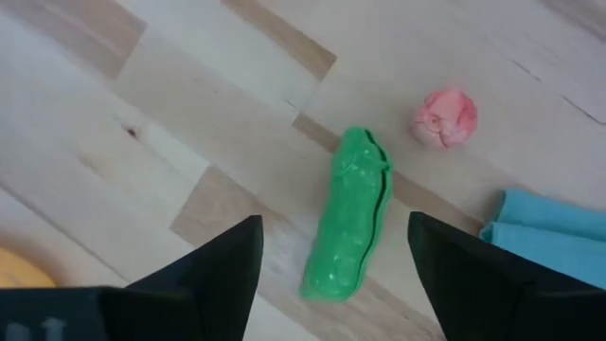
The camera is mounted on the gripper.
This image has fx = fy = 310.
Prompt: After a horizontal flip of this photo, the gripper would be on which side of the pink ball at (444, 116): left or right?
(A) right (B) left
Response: (A) right

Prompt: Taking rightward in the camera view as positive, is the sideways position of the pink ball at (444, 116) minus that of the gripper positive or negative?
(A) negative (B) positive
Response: (B) positive

